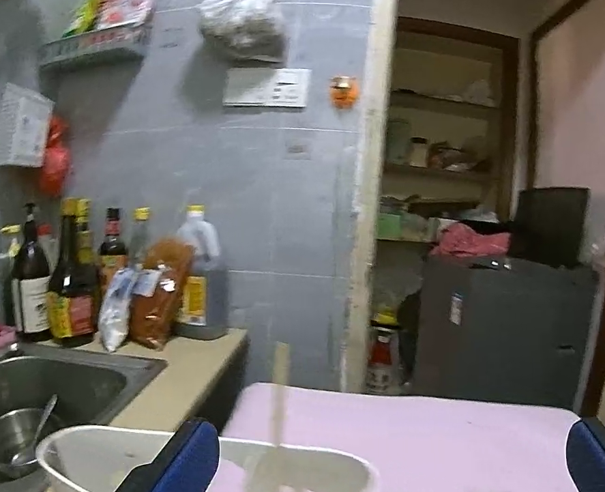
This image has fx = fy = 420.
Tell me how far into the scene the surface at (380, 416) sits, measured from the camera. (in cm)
48.2 cm

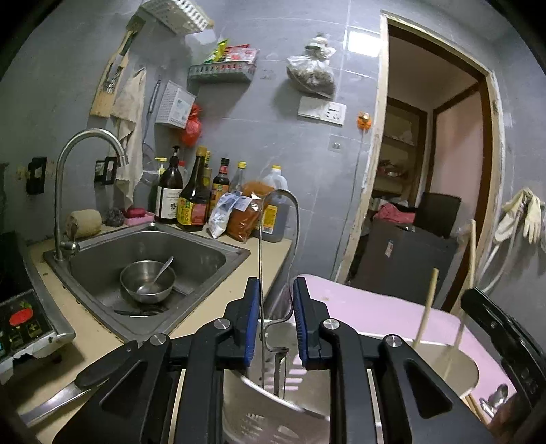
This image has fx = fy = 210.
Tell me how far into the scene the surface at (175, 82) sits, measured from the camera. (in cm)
58.4 cm

